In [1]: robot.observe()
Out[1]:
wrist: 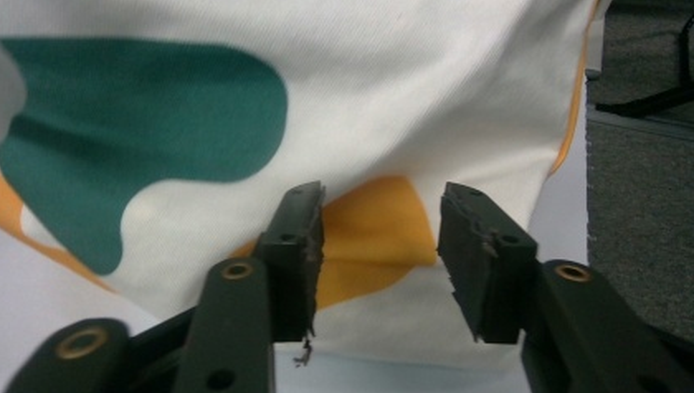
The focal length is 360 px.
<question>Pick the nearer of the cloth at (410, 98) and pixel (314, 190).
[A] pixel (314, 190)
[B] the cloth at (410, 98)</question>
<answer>A</answer>
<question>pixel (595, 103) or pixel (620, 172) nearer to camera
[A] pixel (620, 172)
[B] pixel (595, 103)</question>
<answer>A</answer>
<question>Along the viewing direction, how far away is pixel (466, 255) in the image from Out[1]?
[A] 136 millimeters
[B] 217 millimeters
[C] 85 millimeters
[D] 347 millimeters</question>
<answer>C</answer>
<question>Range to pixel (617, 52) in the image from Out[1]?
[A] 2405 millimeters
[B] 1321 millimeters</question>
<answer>B</answer>
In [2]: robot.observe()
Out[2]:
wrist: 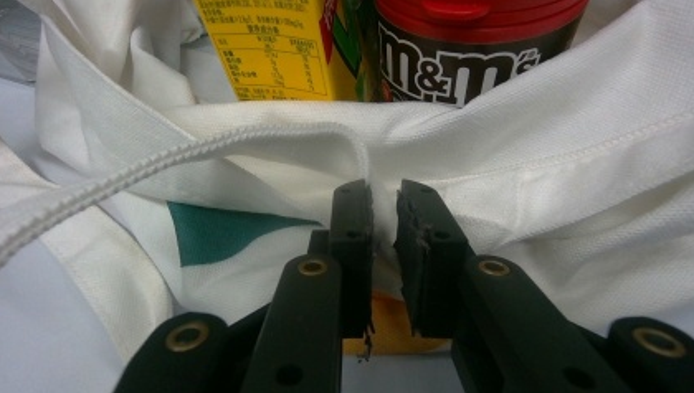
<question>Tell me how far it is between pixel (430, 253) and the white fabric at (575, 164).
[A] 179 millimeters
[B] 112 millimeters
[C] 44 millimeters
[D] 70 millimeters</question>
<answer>C</answer>
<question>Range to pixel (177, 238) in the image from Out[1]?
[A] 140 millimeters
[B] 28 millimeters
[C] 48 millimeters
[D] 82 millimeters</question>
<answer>A</answer>
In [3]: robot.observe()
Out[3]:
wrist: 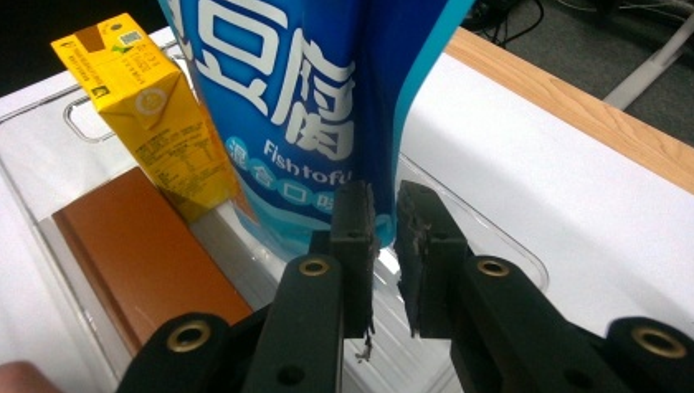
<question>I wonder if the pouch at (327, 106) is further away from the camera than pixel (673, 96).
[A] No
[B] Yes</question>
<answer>A</answer>
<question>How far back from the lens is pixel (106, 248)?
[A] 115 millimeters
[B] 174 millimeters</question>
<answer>B</answer>
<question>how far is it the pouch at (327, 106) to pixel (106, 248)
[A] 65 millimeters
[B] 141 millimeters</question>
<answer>B</answer>
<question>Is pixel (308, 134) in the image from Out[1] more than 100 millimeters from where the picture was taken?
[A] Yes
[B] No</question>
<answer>A</answer>
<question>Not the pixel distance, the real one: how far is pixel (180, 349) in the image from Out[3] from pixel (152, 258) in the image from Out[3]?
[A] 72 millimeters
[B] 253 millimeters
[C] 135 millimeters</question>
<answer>C</answer>
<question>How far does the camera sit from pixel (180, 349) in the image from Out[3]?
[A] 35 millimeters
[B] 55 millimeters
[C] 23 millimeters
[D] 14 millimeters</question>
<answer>B</answer>
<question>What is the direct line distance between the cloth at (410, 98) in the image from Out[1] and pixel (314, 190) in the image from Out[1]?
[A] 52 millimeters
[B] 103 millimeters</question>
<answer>A</answer>
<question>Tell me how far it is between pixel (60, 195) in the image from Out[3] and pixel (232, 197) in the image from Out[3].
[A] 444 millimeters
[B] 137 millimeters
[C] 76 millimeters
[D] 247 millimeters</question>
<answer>B</answer>
